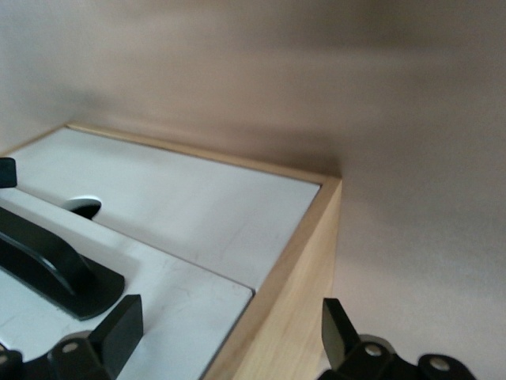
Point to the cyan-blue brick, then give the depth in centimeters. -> I can't tell, because I don't see any cyan-blue brick.
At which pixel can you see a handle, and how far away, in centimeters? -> (55, 270), 14.7 cm
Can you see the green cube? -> No
